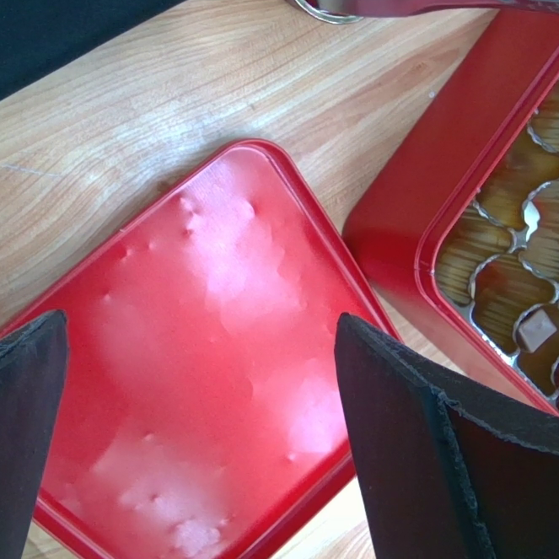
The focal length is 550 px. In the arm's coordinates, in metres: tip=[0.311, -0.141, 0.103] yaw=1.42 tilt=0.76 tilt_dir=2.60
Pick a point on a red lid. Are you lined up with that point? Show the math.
Red lid: at (197, 464)
Going straight down, the gripper lands at: (128, 265)
Offset right in the image ≈ 0.034 m
Offset up in the image ≈ -0.104 m
Image right, in the arm's axes = (cos(yaw), sin(yaw)) = (cos(1.42), sin(1.42)) = (0.150, 0.989)
Image up, in the arm's axes = (-sin(yaw), cos(yaw)) = (-0.989, 0.150)
Move = offset right × image right + offset up × image up = 0.034 × (0.150, 0.989) + (-0.104) × (-0.989, 0.150) = (0.108, 0.018) m
Target = tip + move = (0.311, -0.141) + (0.108, 0.018) = (0.419, -0.123) m
Distance to move = √(0.108² + 0.018²) = 0.109 m
Lined up (within 0.02 m)? 0.109 ≥ 0.02, so no
